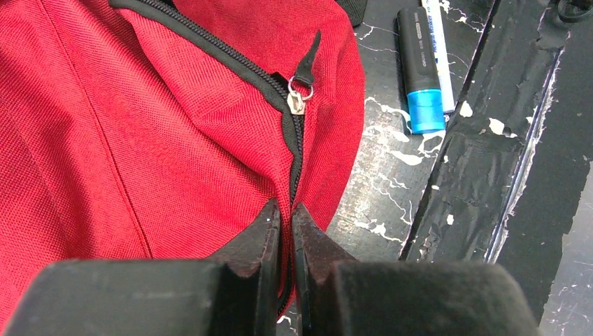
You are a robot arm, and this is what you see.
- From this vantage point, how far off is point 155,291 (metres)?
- 0.031 metres
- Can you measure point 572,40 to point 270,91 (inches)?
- 11.5 inches
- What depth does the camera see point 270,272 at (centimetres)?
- 7.0 centimetres
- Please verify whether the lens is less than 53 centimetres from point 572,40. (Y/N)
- Y
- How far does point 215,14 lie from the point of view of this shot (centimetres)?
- 23.0 centimetres
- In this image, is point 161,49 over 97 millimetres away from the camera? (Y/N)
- Y
